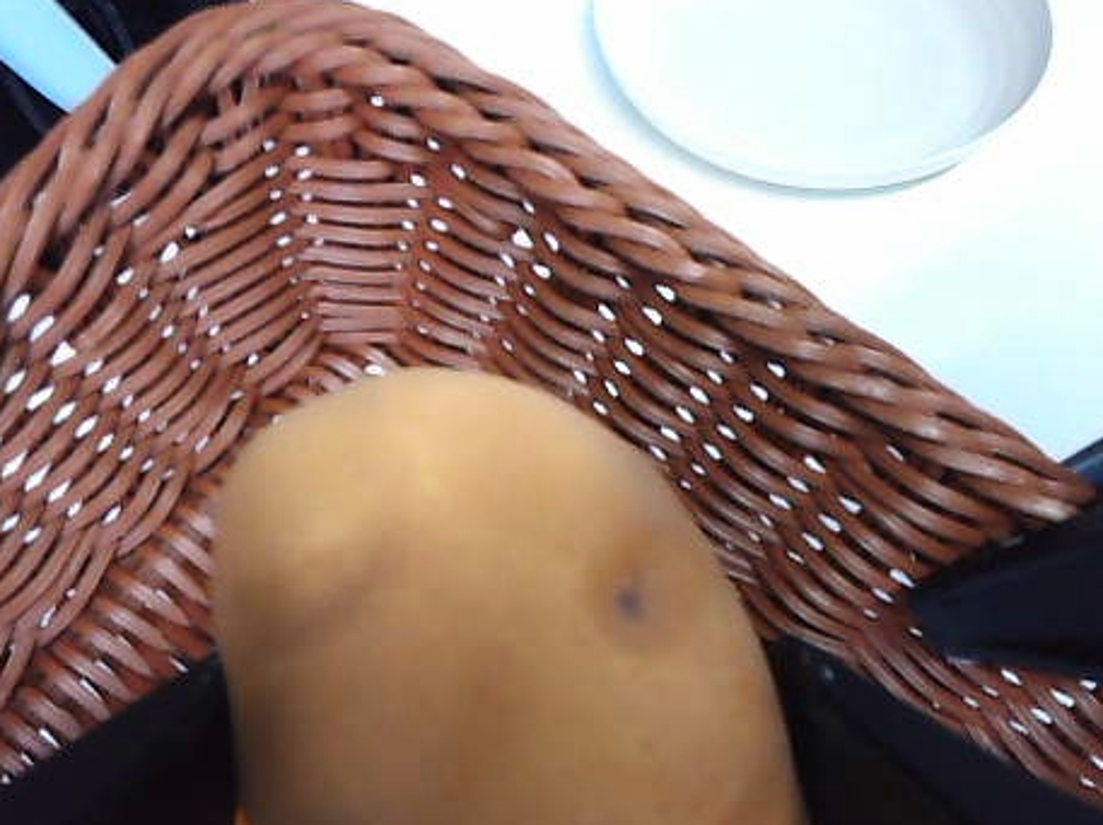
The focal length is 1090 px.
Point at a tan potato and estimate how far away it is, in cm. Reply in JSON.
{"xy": [510, 698], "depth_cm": 9.5}
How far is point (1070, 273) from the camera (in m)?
0.450
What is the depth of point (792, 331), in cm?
19.4
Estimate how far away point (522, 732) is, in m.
0.095
